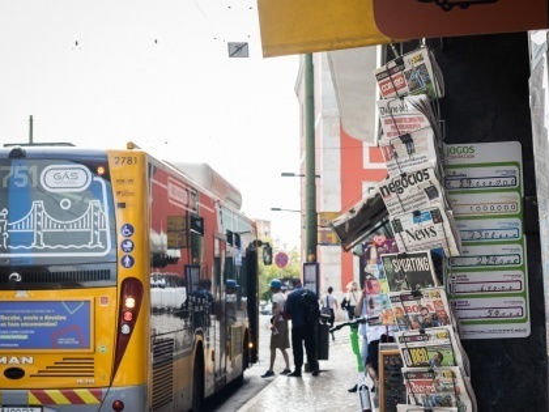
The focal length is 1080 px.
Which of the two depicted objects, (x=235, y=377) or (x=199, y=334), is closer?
(x=199, y=334)

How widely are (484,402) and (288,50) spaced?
2.47 metres

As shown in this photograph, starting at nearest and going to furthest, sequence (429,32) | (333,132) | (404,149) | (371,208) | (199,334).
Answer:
(429,32)
(404,149)
(371,208)
(199,334)
(333,132)

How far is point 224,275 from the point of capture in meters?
15.4

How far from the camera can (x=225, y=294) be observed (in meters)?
15.5

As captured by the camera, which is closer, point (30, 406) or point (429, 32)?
point (429, 32)

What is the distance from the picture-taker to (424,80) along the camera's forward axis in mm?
6313

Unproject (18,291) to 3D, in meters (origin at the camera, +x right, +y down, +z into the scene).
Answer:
(-2.30, 0.76, 9.64)

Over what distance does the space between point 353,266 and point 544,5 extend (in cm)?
5241

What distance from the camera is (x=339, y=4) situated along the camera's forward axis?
6875mm

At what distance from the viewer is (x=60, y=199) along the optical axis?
970 centimetres

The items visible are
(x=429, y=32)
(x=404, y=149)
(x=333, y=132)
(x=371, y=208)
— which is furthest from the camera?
(x=333, y=132)

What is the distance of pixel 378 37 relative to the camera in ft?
22.0

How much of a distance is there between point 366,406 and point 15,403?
314 centimetres

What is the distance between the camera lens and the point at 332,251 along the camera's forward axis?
5787 cm

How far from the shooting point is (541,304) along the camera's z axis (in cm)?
643

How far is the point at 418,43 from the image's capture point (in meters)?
7.66

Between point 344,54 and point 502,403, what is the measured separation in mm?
6390

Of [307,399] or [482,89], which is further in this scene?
[307,399]

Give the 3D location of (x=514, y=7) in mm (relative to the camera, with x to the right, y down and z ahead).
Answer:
(968, -802, 4361)

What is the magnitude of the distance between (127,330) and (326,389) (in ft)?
27.3

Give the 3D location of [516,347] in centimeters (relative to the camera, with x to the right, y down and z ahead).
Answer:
(145, 84, 645)

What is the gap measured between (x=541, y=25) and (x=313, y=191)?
20688 mm
